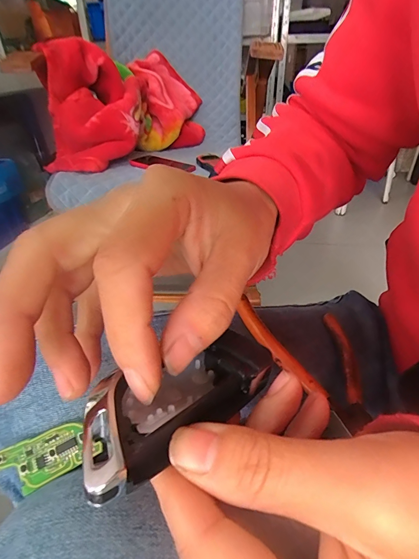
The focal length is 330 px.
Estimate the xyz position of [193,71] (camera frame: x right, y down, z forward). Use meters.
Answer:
(-0.056, -0.715, 1.131)

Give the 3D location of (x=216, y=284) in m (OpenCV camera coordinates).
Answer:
(0.002, 0.002, 0.120)

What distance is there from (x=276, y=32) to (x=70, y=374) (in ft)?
6.515

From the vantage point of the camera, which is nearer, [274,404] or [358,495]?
[358,495]

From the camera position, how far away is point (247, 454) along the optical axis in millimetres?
88

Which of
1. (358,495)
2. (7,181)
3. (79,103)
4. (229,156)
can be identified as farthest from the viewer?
(7,181)

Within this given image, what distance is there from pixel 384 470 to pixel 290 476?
2.1 cm

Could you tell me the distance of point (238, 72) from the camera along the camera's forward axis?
43.81 inches

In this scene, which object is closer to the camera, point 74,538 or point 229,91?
point 74,538

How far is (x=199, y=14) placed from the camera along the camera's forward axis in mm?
1064

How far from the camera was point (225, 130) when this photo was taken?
3.590ft

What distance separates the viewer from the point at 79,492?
135mm

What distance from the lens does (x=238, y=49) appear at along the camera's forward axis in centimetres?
111.0

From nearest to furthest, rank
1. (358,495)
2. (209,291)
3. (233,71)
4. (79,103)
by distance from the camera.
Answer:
(358,495) → (209,291) → (79,103) → (233,71)

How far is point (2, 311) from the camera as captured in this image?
9.3cm

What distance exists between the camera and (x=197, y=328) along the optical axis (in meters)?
0.112

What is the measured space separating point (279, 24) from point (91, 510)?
2.023m

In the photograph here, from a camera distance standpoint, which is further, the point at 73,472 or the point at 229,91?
the point at 229,91

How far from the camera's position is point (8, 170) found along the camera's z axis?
3.145ft

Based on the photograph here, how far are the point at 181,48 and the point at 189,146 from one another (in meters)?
0.375

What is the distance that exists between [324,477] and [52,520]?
0.107 metres

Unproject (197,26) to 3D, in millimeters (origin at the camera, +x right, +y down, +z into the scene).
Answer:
(-41, -830, 1081)

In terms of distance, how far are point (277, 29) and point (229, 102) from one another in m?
0.857
